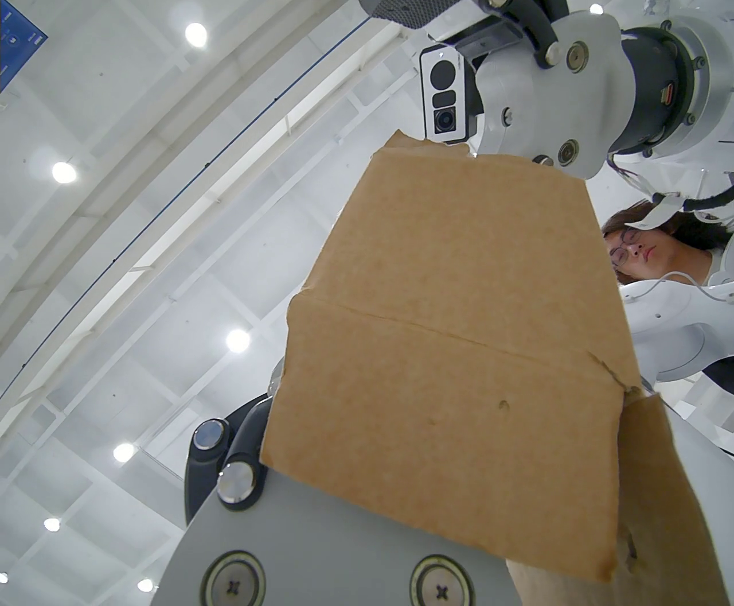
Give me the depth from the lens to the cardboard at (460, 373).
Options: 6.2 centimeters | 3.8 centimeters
6.2 centimeters
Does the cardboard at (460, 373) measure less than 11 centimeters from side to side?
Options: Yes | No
Yes
